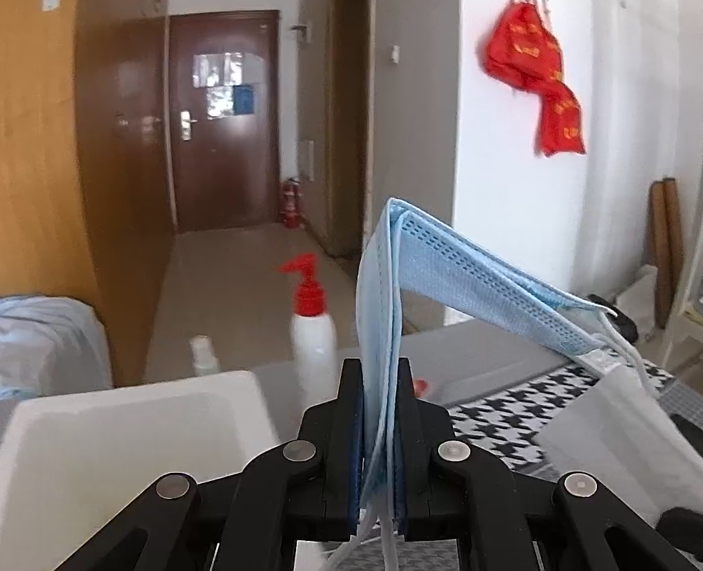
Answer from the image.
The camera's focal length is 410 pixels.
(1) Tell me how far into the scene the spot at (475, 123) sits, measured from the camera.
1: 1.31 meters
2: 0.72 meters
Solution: 1
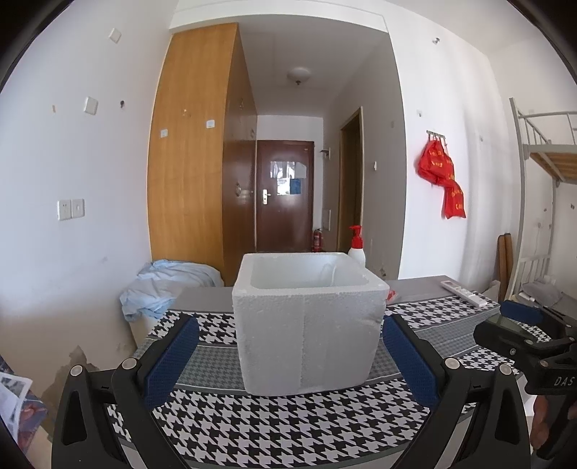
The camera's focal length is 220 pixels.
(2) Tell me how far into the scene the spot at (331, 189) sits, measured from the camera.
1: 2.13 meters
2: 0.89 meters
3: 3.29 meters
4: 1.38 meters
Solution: 3
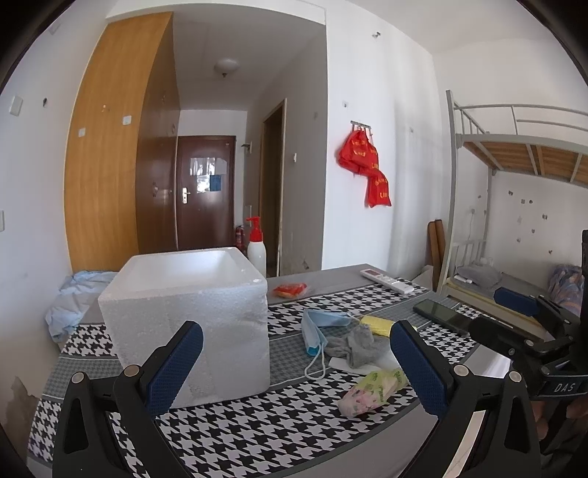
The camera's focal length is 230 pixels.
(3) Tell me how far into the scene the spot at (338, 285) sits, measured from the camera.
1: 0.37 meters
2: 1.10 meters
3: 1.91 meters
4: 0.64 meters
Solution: 4
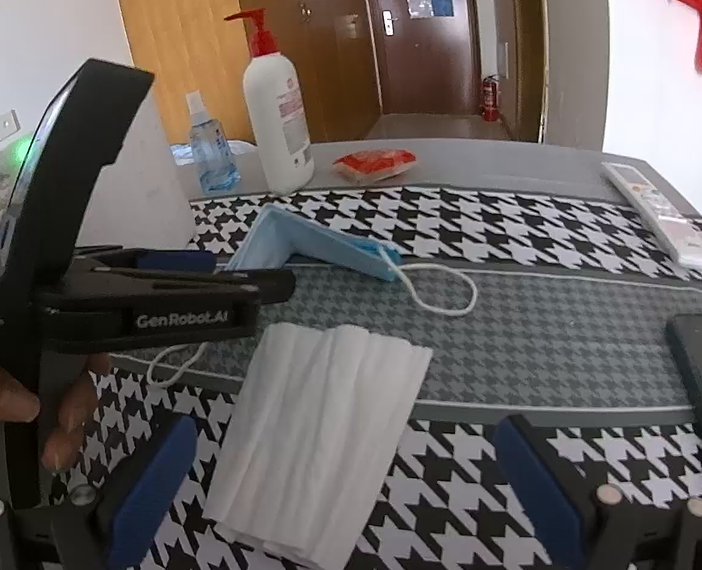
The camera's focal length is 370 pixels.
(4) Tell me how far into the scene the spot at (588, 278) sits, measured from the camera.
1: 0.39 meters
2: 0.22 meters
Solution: 2
